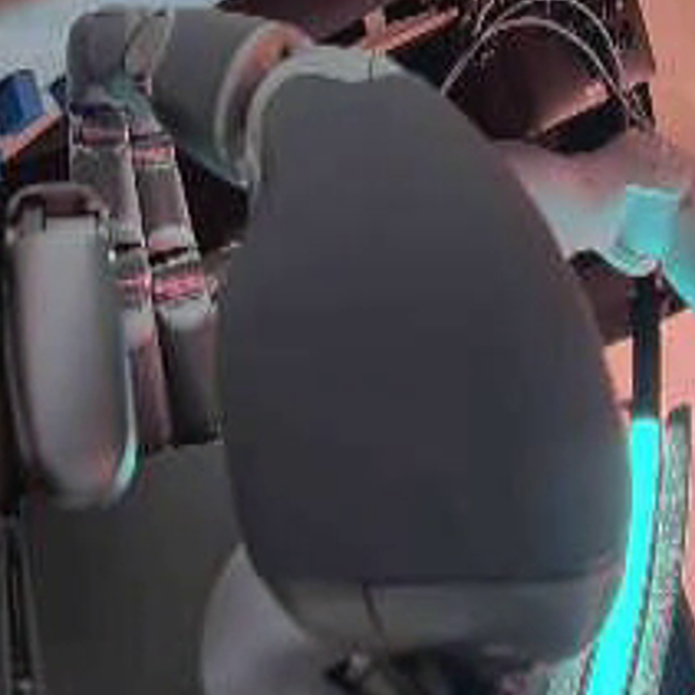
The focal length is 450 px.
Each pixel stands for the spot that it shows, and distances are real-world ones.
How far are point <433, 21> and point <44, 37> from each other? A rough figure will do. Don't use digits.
one hundred fifty-six centimetres

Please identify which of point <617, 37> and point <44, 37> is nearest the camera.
point <44, 37>

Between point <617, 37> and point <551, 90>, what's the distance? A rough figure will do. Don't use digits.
ninety-one centimetres

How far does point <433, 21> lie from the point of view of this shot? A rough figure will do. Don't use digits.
one hundred thirty-eight centimetres

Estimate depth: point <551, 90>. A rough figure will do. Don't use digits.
one hundred thirty-one centimetres

